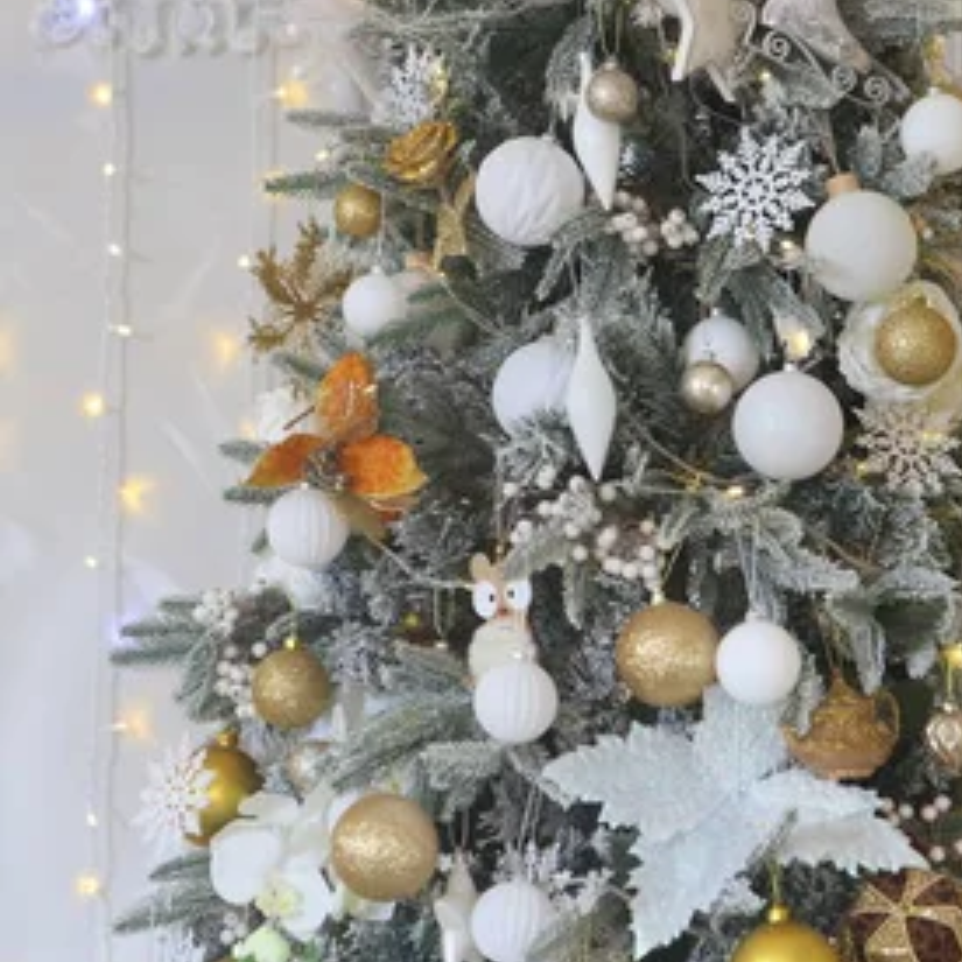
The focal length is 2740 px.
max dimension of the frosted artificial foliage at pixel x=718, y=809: 0.24m
